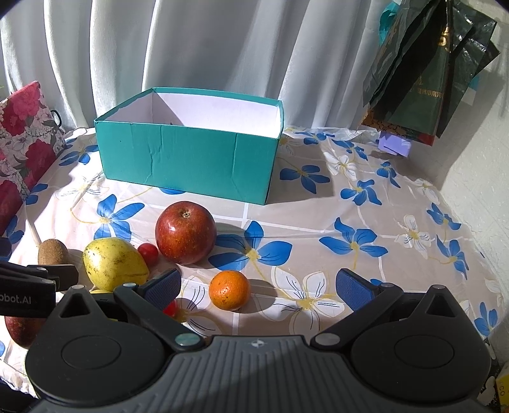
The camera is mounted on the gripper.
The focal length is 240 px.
Prompt: For grasp planning, which is the physically smaller object: the red apple near column 186, row 231 or the teal box near column 198, row 141?
Response: red apple

Prompt: Answer down or up: on screen, which way is the orange near column 228, row 288 from the teal box near column 198, row 141?
Response: down

Prompt: Is the orange near column 228, row 288 narrow enough to fit between fingers that open to 2 cm?
Response: no

Prompt: Could you work out how the red apple near column 186, row 231 must move to reach the orange near column 228, row 288, in terms of the camera's left/right, up/down and forward/back? Answer in cm. Roughly is fine. Use signs: + is left and down and forward.
Response: -5, 5, -2

